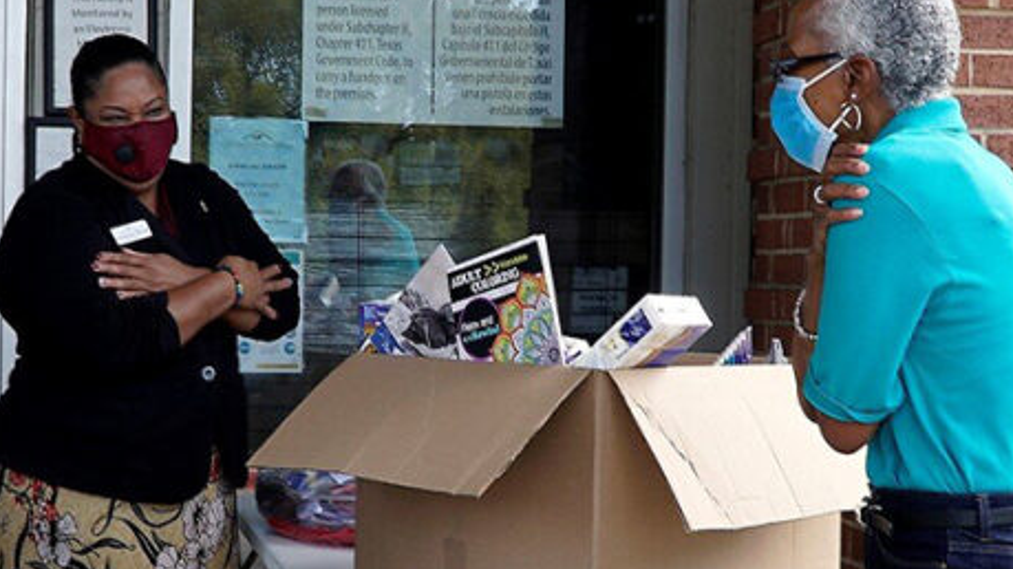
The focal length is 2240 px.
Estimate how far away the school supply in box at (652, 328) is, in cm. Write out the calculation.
Edges: (578, 363), (710, 320)
Actual size ~ 20.1 cm
Apparent size = sqrt((710 - 578)**2 + (363 - 320)**2) = 139 px
Depth = focal length * actual size / apparent size = 2240 * 20.1 / 139 = 323.9 cm
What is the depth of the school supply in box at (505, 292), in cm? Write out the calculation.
Edges: (527, 236), (527, 365)
Actual size ~ 19.7 cm
Apparent size = 365 - 236 = 129 px
Depth = focal length * actual size / apparent size = 2240 * 19.7 / 129 = 342.1 cm
